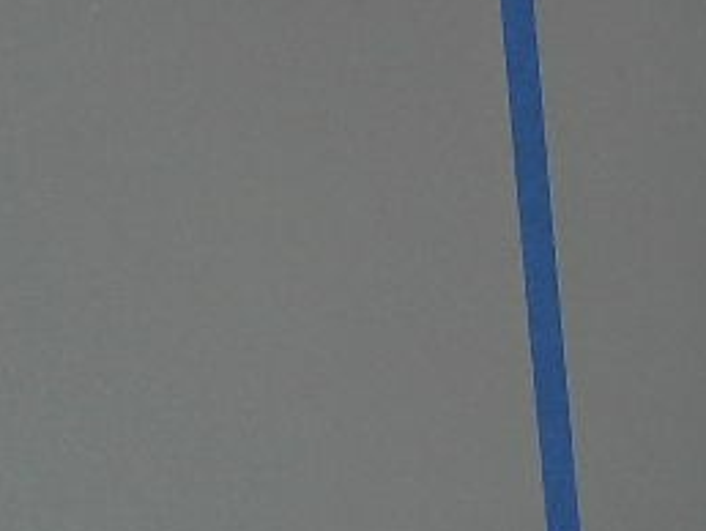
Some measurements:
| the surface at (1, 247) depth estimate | 39.3cm |
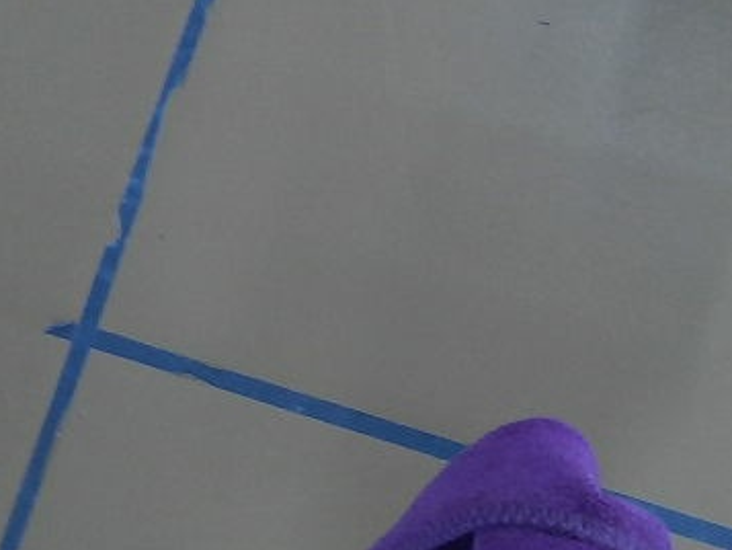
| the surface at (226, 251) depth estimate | 47.3cm |
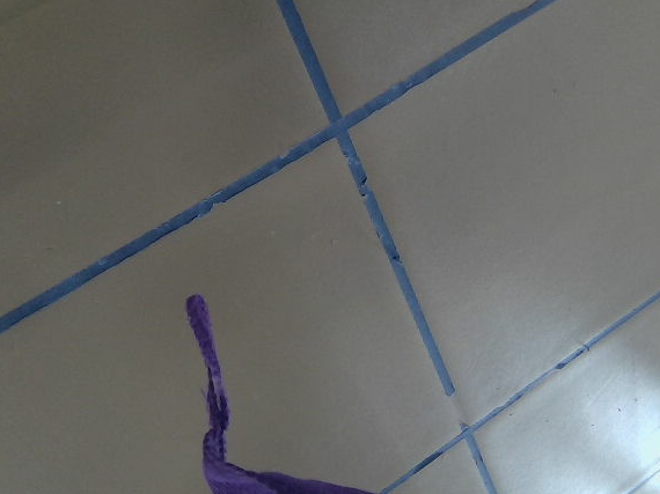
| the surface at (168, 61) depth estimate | 32.5cm |
